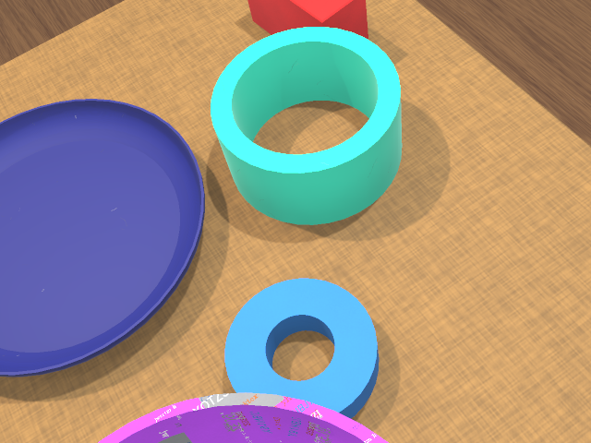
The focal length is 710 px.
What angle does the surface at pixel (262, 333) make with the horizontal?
1°

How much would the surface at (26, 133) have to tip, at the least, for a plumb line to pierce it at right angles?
41°

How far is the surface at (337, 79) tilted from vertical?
0°

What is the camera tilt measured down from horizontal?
57°

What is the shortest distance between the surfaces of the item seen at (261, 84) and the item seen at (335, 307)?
4 centimetres

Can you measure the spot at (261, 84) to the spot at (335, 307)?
14 centimetres

